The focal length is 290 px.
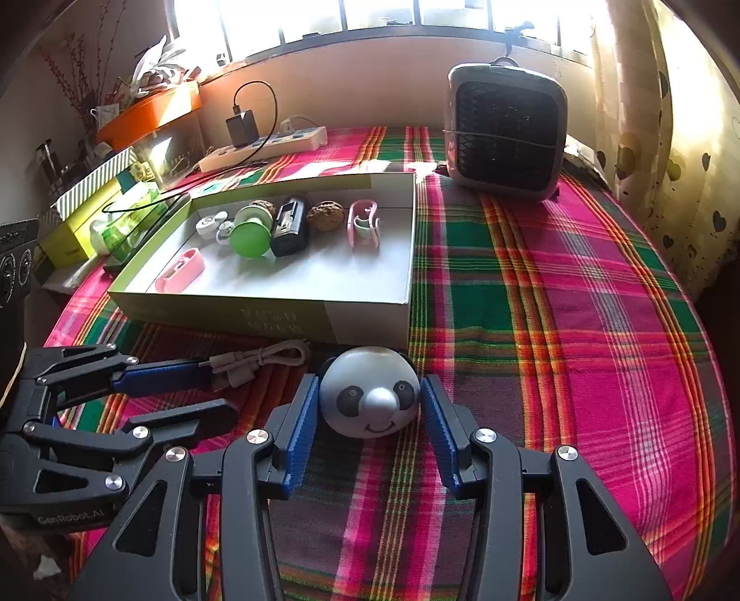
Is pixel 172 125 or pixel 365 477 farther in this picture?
pixel 172 125

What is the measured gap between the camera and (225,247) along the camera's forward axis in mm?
234

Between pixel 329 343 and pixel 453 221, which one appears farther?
pixel 453 221

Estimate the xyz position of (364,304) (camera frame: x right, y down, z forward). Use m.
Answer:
(-0.001, -0.003, 0.125)

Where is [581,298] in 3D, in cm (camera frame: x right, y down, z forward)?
(14.7, -0.8, 15.6)

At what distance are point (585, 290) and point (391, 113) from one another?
49.0 centimetres

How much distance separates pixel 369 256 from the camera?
0.200 m

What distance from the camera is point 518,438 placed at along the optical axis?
11.0cm

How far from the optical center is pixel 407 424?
0.115 meters

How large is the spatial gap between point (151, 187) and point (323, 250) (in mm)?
374

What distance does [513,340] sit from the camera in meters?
0.144

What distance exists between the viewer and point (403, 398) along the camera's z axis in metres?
0.112

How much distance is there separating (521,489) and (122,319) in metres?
0.308

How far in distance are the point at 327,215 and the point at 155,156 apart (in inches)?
21.04

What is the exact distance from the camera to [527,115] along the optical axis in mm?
172

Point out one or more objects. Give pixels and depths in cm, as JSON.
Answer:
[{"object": "grey panda-faced ball", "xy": [370, 393], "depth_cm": 10.7}]

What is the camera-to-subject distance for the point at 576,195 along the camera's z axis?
9.95 inches

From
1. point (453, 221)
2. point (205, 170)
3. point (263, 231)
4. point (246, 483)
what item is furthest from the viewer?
point (205, 170)
